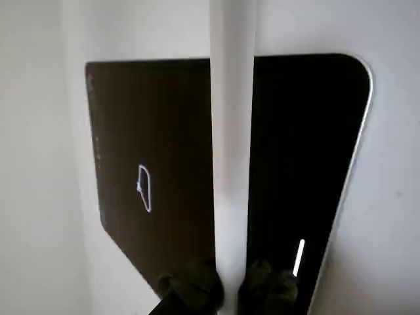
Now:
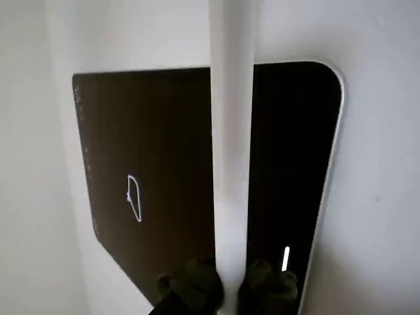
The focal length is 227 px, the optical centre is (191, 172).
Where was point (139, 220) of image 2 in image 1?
[148, 210]
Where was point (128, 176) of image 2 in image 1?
[139, 166]
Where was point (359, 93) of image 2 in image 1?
[388, 86]
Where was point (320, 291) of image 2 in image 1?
[333, 285]
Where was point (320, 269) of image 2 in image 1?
[334, 263]
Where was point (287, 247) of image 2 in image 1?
[302, 240]
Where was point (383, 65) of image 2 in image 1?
out of view
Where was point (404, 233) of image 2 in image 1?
out of view
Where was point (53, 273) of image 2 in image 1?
[57, 259]
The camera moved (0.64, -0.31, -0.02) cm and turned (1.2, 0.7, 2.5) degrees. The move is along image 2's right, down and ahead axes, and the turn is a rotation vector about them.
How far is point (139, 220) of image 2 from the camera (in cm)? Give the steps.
Same point in image 1: (148, 210)
Lens distortion: small
Without the rotation = (148, 210) rotated by (-1.2, -0.7, -2.5) degrees = (147, 217)
Shift in x = 147 - 139 = 8 px, too small to triangulate
Depth ≈ 20.8 cm
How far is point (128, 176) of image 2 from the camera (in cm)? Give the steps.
Same point in image 1: (139, 166)
Lens distortion: small
Without the rotation = (139, 166) rotated by (-1.2, -0.7, -2.5) degrees = (136, 173)
Shift in x = 136 - 128 = 8 px, too small to triangulate
Depth ≈ 20.3 cm
